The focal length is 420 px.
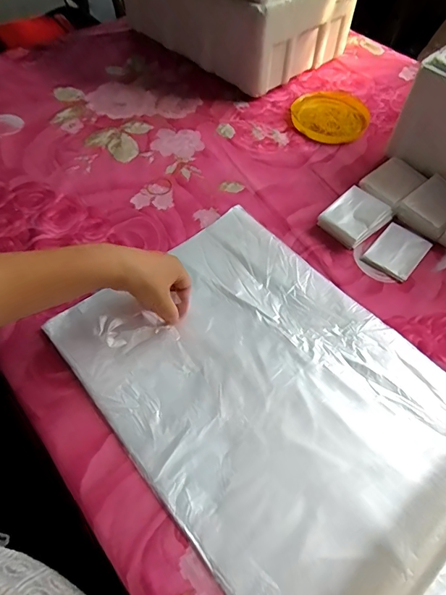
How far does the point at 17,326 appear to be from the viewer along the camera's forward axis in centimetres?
47.3

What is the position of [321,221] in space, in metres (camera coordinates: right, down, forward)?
(0.136, -0.105, 0.573)

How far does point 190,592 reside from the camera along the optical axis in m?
0.349

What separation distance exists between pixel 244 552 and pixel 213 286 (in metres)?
0.287

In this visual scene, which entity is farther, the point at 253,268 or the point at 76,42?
the point at 76,42

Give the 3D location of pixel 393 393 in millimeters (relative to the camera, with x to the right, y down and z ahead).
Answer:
(184, 103, 448)

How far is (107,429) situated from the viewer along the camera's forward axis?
0.425 meters

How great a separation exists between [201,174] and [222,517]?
0.478 metres

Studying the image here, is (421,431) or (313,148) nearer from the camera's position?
(421,431)

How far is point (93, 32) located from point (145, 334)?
705mm

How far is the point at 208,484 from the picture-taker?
0.397 meters

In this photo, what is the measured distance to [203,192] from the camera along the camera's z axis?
62.0cm

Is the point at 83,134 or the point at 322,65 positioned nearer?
the point at 83,134

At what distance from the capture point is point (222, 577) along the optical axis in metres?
0.353

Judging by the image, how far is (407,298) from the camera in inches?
20.36

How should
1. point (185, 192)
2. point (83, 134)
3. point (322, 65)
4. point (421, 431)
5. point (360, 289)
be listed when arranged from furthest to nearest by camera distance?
point (322, 65)
point (83, 134)
point (185, 192)
point (360, 289)
point (421, 431)

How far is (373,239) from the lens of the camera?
1.887 ft

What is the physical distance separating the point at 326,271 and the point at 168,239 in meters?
0.216

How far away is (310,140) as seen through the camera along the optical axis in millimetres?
691

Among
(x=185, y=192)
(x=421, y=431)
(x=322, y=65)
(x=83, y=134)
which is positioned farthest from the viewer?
(x=322, y=65)

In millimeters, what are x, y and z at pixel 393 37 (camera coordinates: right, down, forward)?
(631, -963, 1538)

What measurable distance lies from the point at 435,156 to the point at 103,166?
1.627ft

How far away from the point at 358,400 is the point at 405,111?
0.420 meters
